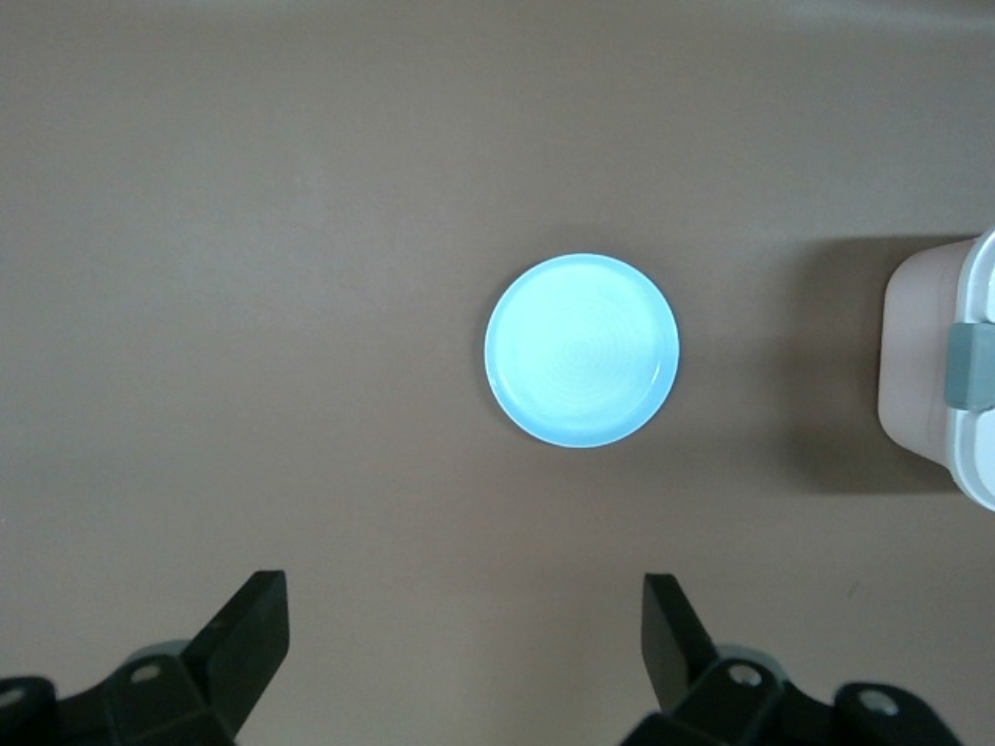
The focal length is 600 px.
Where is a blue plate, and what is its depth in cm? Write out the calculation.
Position in the image: (582, 348)
Opposite edges: (485, 350), (678, 350)
Apparent size = 678 - 485 = 193 px
Physical size: about 18.5 cm
Distance from the camera = focal length * physical size / apparent size = 600 * 18.5 / 193 = 57.5 cm
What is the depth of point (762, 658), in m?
0.637
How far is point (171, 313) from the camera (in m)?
0.587
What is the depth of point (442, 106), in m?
0.564
